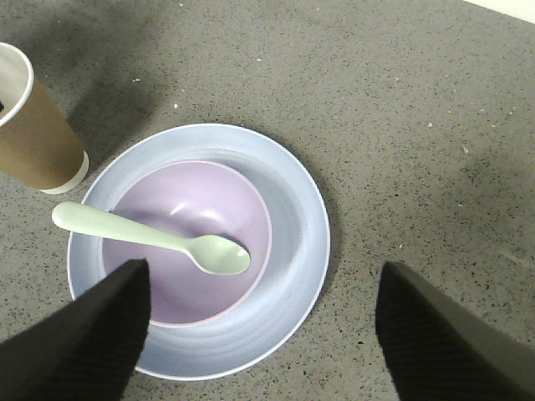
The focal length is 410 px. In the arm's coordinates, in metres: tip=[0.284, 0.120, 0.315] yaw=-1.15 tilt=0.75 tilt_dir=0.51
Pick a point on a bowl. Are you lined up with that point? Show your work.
Bowl: pixel (188, 198)
Spot straight below the gripper: (283, 329)
Error right in the picture ≈ -0.087 m
Error up in the picture ≈ 0.111 m
Picture right, in the arm's axes = (cos(yaw), sin(yaw)) = (cos(-1.15), sin(-1.15)) = (0.408, -0.913)
Picture up, in the arm's axes = (-sin(yaw), cos(yaw)) = (0.913, 0.408)
Move = error right · picture right + error up · picture up = -0.087 · (0.408, -0.913) + 0.111 · (0.913, 0.408) = (0.066, 0.125) m
New position = tip + move = (0.284, 0.120) + (0.066, 0.125) = (0.350, 0.245) m
Length of the move = √(0.066² + 0.125²) = 0.141 m
Lined up (within 0.02 m)? 0.141 ≥ 0.02, so no
